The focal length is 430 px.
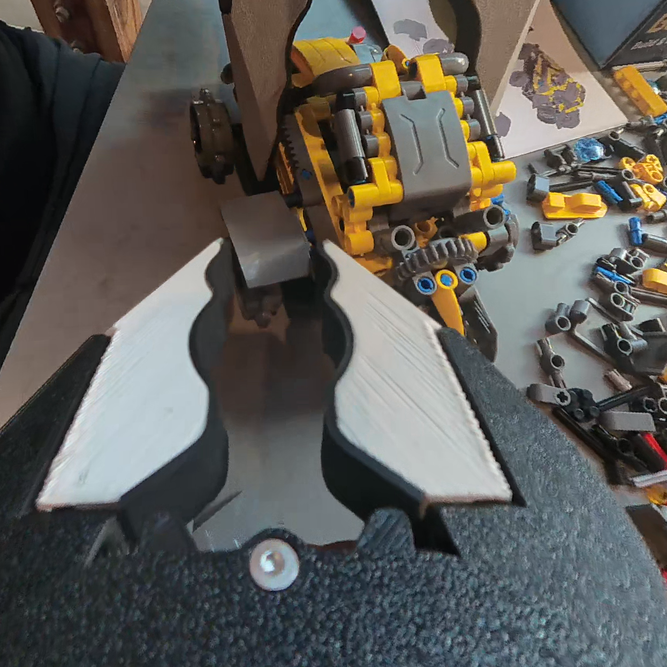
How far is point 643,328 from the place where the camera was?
241 millimetres

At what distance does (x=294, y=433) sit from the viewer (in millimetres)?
189

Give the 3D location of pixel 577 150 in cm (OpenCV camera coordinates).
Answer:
(14.0, -11.0, 26.5)

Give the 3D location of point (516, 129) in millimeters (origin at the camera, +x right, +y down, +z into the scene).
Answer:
(107, -125, 265)

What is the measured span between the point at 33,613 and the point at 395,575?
0.134 ft

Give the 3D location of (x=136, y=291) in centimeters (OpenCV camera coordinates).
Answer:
(-9.3, -2.0, 18.8)

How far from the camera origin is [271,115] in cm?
14.7

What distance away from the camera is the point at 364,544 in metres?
0.062

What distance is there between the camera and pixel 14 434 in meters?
0.067

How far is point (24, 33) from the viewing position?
307 millimetres

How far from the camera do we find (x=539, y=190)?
24.5cm

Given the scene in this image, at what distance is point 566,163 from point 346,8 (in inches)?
6.67

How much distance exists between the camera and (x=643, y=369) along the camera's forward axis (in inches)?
8.85

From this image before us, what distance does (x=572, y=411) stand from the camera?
0.218 meters
